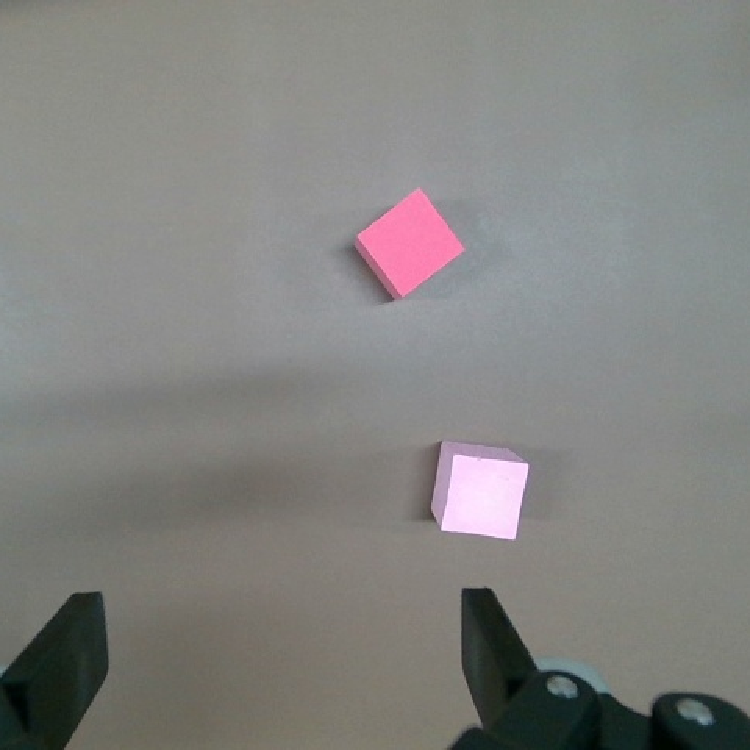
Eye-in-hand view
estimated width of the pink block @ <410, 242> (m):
0.063
